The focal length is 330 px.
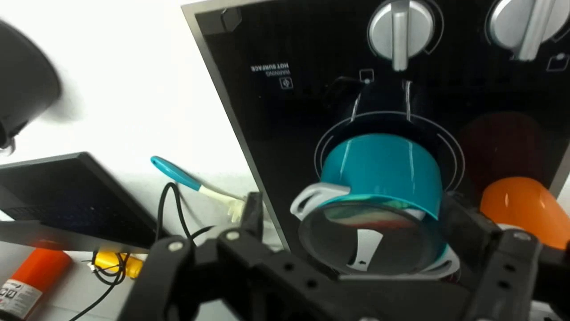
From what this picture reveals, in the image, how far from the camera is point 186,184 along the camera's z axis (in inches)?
16.77

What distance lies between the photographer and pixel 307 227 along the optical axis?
0.887 feet

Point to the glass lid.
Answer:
[393, 247]

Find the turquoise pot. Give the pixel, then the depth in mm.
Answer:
[383, 171], 257 mm

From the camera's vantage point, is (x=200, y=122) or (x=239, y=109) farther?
(x=200, y=122)

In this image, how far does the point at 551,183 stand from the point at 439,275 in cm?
12.9

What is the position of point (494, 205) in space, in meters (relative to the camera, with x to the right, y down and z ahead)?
(0.181, 0.038, 0.285)

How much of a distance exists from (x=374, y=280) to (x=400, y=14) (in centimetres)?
17.8

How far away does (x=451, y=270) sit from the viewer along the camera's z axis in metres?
0.275

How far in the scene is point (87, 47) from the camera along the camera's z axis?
1.045ft

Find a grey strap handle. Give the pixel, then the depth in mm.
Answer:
(368, 250), 266 mm

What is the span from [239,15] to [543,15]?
0.644 ft

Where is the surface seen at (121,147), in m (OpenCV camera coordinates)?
(-0.214, -0.018, 0.424)

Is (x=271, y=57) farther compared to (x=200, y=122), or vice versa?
(x=200, y=122)

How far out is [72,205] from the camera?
1.817ft

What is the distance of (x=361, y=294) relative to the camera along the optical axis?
8.7 cm

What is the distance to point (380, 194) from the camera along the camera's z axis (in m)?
0.236

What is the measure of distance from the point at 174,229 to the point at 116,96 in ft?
0.877

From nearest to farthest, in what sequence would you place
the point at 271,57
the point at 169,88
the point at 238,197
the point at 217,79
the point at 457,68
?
the point at 457,68 < the point at 271,57 < the point at 217,79 < the point at 169,88 < the point at 238,197

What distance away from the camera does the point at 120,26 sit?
11.51 inches
